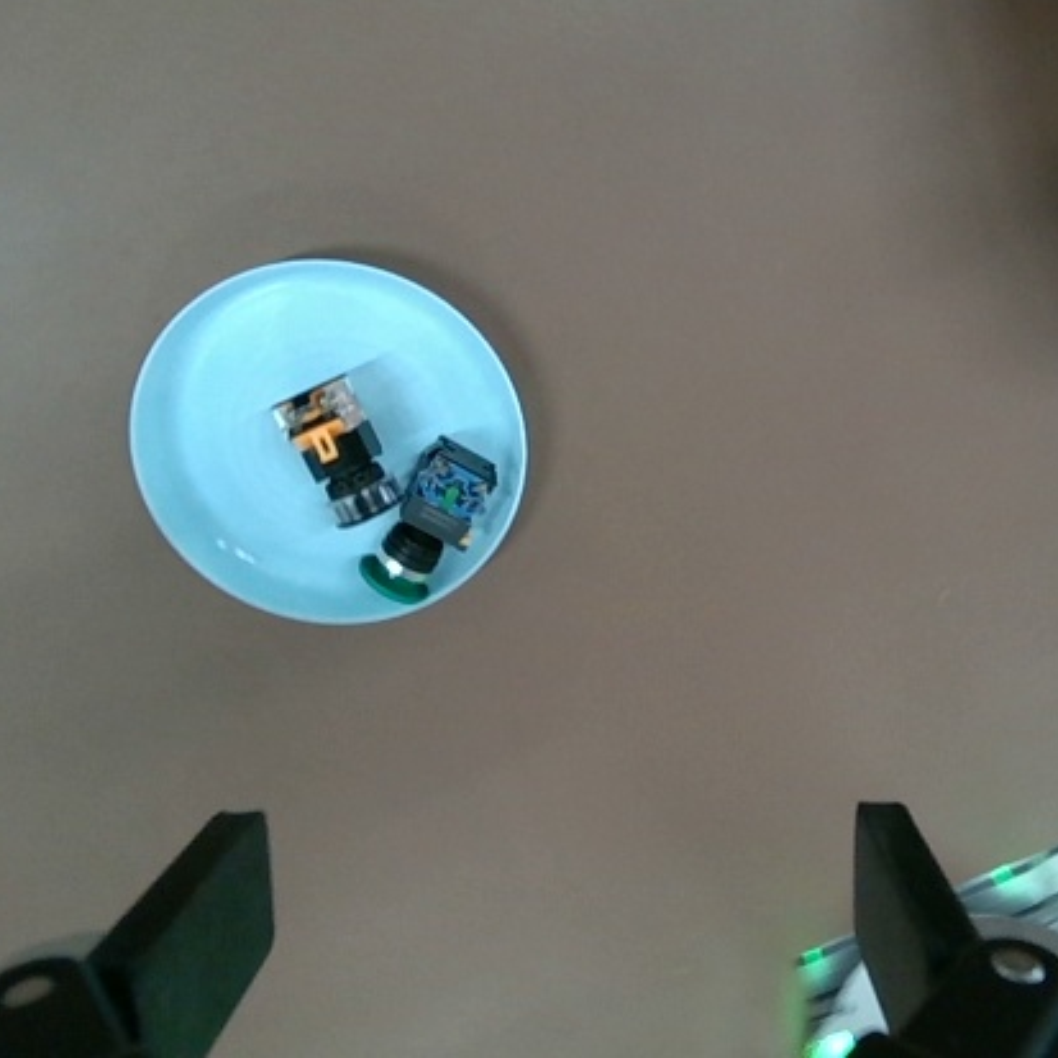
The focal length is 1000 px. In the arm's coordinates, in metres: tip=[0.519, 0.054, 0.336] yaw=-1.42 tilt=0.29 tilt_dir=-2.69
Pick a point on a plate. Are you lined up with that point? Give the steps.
Plate: at (211, 523)
Spot straight below the gripper: (545, 332)
Error right in the image ≈ -0.170 m
Error up in the image ≈ -0.087 m
Image right, in the arm's axes = (cos(yaw), sin(yaw)) = (cos(-1.42), sin(-1.42)) = (0.150, -0.989)
Image up, in the arm's axes = (-sin(yaw), cos(yaw)) = (0.989, 0.150)
Move = error right * image right + error up * image up = -0.170 * (0.150, -0.989) + (-0.087) * (0.989, 0.150) = (-0.112, 0.155) m
Target = tip + move = (0.519, 0.054) + (-0.112, 0.155) = (0.407, 0.209) m
Length of the move = sqrt((-0.112)^2 + 0.155^2) = 0.191 m
Lined up (within 0.02 m)? 0.191 >= 0.02, so no
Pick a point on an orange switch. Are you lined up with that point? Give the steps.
Orange switch: at (329, 444)
Spot straight below the gripper: (545, 332)
Error right in the image ≈ -0.100 m
Error up in the image ≈ -0.036 m
Image right, in the arm's axes = (cos(yaw), sin(yaw)) = (cos(-1.42), sin(-1.42)) = (0.150, -0.989)
Image up, in the arm's axes = (-sin(yaw), cos(yaw)) = (0.989, 0.150)
Move = error right * image right + error up * image up = -0.100 * (0.150, -0.989) + (-0.036) * (0.989, 0.150) = (-0.051, 0.093) m
Target = tip + move = (0.519, 0.054) + (-0.051, 0.093) = (0.468, 0.147) m
Length of the move = sqrt((-0.051)^2 + 0.093^2) = 0.106 m
Lined up (within 0.02 m)? 0.106 >= 0.02, so no
